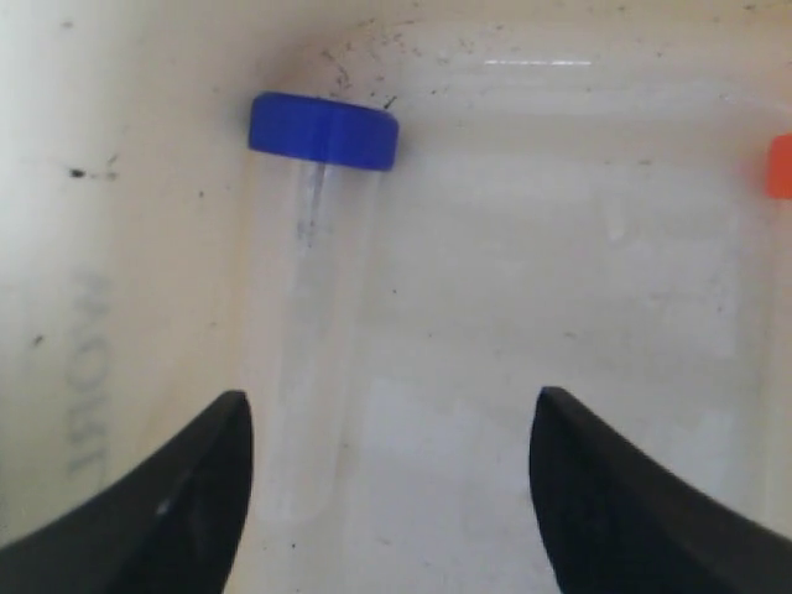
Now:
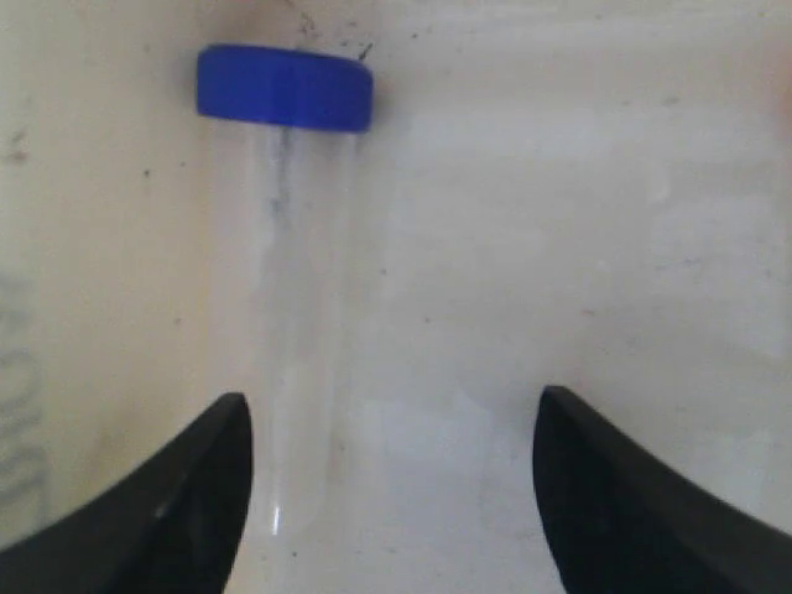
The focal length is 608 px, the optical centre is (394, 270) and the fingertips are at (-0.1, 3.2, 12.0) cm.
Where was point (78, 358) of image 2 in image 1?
[142, 346]
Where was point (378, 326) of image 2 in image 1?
[386, 337]
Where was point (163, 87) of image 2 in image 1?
[224, 123]
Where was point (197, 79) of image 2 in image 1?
[250, 119]
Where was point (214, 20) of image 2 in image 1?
[270, 70]
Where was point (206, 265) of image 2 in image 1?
[241, 277]
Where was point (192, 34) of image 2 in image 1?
[251, 81]
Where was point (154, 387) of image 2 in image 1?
[193, 379]
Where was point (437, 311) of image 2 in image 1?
[436, 326]
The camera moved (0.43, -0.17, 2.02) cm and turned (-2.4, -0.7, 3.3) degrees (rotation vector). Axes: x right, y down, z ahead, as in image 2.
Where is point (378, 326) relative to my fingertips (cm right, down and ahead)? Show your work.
Match in image 1: (386, 337)
Lens distortion: small
With the camera's turn undone = (386, 337) rotated by (2.4, 0.7, -3.3) degrees = (397, 311)
Parallax in x = 397 - 378 = 19 px
Pixels from centre = 397 - 394 = 3 px
Depth = (focal length * move right - pixels from centre * move ahead) / parallax = (608 * 0.43 - 3 * 2.02) / 19 = (261.44 - 6.06) / 19 = 255.38 / 19 = 13.4 cm
Right of the camera = (x - centre x) * depth / focal length = (378 - 394) * 13.4 / 608 = -0.4 cm
Down from the camera = (y - centre y) * depth / focal length = (326 - 270) * 13.4 / 608 = 1.2 cm
Offset = (right, down, depth) - fingertips = (-0.4, 1.2, 13.4) - (-0.1, 3.2, 12.0) = (-0.3, -2.0, 1.4) cm
Would closing now pinch that exact spot? no
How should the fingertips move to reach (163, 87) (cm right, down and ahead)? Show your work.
Match in image 1: (224, 123)
Lens distortion: small
With the camera's turn undone = (224, 123) rotated by (2.4, 0.7, -3.3) degrees = (221, 106)
Parallax in x = 221 - 163 = 58 px
Pixels from centre = 221 - 394 = -173 px
Depth = (focal length * move right - pixels from centre * move ahead) / parallax = (608 * 0.43 - (-173) * 2.02) / 58 = (261.44 - (-349.46)) / 58 = 610.9 / 58 = 10.5 cm
Right of the camera = (x - centre x) * depth / focal length = (163 - 394) * 10.5 / 608 = -4.0 cm
Down from the camera = (y - centre y) * depth / focal length = (87 - 270) * 10.5 / 608 = -3.2 cm
Offset = (right, down, depth) - fingertips = (-4.0, -3.2, 10.5) - (-0.1, 3.2, 12.0) = (-3.9, -6.4, -1.5) cm
Would closing now pinch that exact spot? no
